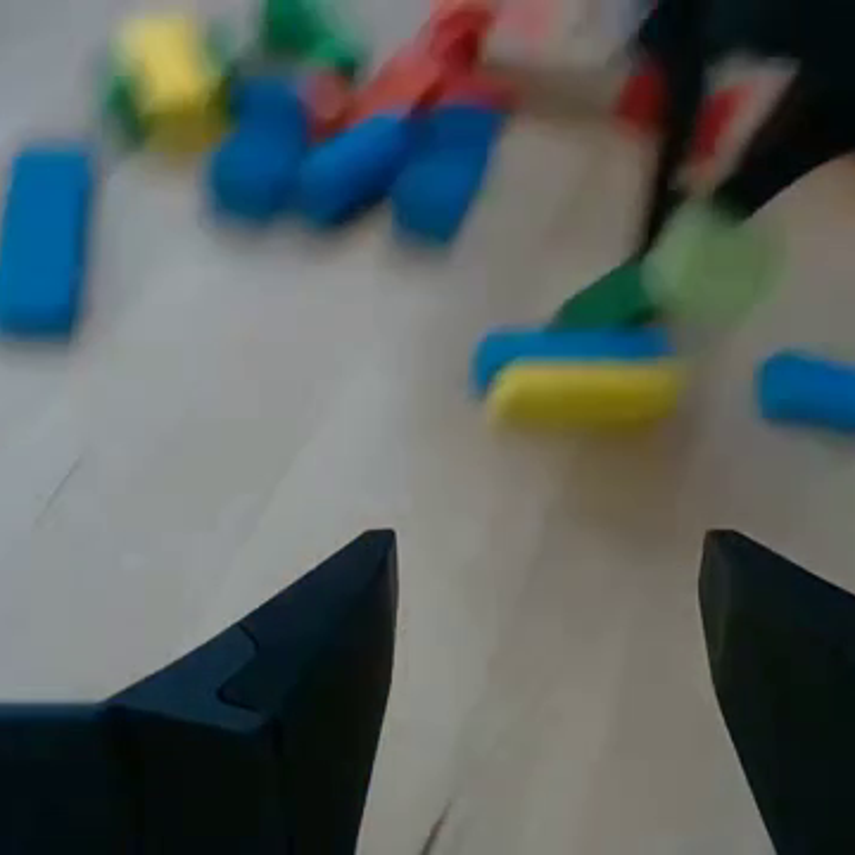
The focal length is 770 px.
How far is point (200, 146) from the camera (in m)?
0.351
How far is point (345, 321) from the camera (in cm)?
32.2
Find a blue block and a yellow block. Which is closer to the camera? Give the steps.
Blue block: at (820, 393), depth ≈ 33.0 cm
Yellow block: at (587, 395), depth ≈ 29.9 cm
Comparison: 29.9 < 33.0
Answer: yellow block
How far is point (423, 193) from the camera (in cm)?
33.1
